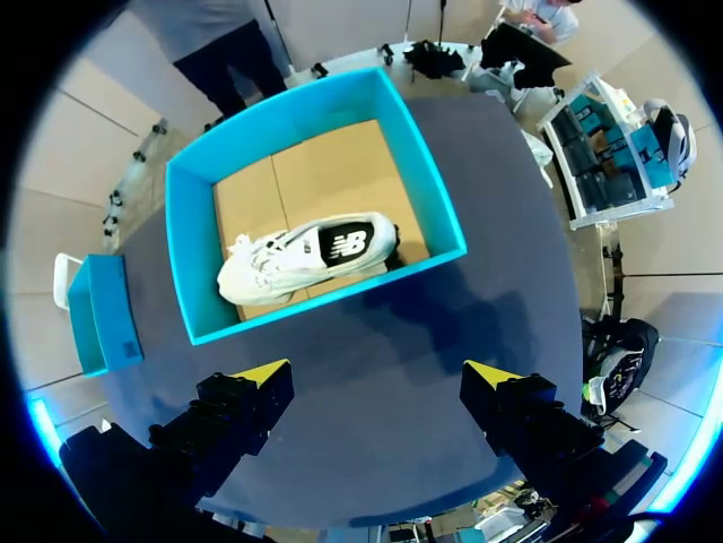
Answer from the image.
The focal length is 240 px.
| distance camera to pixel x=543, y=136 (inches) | 47 |
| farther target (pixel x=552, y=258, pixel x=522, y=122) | pixel x=522, y=122 |
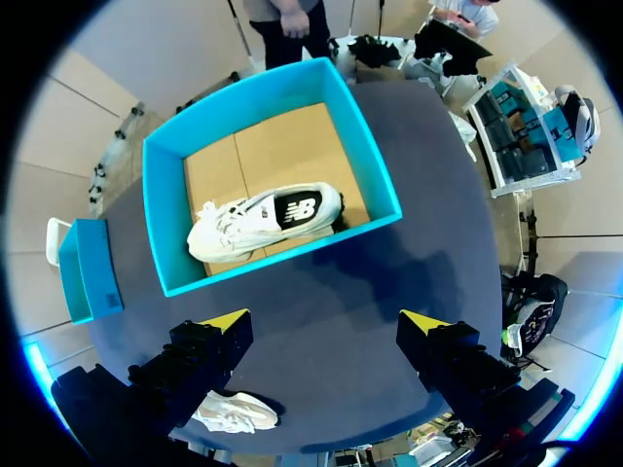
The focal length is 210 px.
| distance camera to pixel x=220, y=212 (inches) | 11 |
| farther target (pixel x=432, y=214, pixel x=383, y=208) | pixel x=432, y=214 |
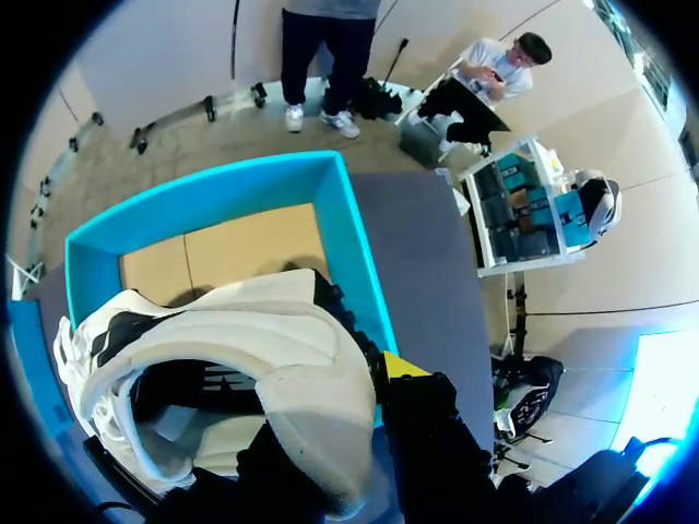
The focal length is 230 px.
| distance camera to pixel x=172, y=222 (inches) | 8 |
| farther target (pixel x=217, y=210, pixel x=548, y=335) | pixel x=548, y=335 |
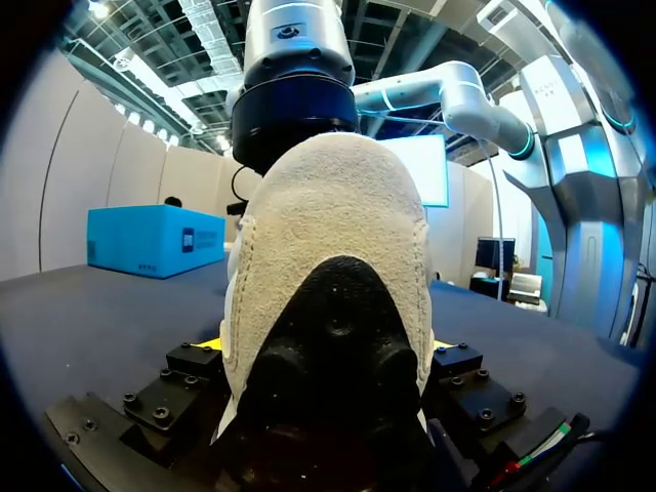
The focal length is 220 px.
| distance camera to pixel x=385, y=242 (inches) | 3 |
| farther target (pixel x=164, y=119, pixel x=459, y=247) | pixel x=164, y=119 |
